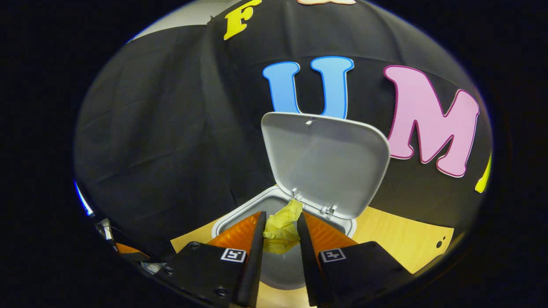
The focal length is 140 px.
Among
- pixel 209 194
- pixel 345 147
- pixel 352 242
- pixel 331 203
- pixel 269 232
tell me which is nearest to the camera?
pixel 352 242

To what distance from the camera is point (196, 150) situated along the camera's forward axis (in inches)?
28.28

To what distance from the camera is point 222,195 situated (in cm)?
92.2

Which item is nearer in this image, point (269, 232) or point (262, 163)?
point (269, 232)

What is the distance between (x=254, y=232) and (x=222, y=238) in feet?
0.089

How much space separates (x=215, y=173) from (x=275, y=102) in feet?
1.914

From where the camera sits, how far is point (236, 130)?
0.643 m

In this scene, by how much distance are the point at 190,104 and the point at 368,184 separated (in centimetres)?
76.1

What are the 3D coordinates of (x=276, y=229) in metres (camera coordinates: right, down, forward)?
(0.002, 0.081, 0.114)

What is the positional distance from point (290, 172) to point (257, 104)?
1.448 feet

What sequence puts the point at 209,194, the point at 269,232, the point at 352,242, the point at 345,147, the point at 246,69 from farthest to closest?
the point at 209,194, the point at 246,69, the point at 345,147, the point at 269,232, the point at 352,242

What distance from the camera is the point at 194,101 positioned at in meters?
0.557

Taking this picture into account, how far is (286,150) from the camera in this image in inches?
9.55

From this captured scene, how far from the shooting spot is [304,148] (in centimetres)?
20.9

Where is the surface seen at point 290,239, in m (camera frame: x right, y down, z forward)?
(0.015, 0.092, 0.110)

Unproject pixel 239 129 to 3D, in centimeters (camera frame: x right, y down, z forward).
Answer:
(-16.3, -13.3, 64.9)

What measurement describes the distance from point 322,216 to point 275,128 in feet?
0.680

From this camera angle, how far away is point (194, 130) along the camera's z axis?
2.114ft

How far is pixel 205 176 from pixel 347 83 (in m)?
0.933

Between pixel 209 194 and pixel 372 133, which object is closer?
pixel 372 133

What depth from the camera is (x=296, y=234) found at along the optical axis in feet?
0.369

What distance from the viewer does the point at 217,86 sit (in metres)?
0.520

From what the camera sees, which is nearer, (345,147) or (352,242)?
(352,242)
